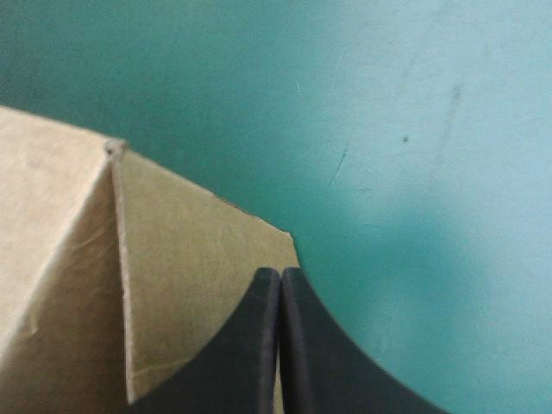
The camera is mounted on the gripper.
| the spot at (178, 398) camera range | 6.2 cm |
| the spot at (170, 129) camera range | 29.8 cm |
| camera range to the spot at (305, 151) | 26.7 cm |
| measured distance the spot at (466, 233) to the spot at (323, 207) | 8.1 cm |
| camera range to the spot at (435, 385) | 24.0 cm |
